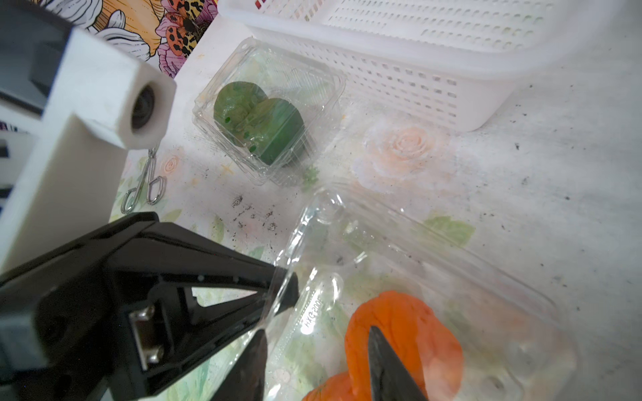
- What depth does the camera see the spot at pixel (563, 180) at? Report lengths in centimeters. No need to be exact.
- Depth: 17 centimeters.
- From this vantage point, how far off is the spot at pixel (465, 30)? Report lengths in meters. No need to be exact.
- 0.24 meters or so.
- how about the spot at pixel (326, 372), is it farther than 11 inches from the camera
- No
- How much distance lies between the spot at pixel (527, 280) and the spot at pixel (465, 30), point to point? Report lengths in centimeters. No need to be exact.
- Somewhere around 24 centimeters.
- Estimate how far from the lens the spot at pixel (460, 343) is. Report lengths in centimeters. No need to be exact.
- 16 centimeters from the camera.
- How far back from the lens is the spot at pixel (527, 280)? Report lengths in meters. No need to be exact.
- Around 0.16 meters.
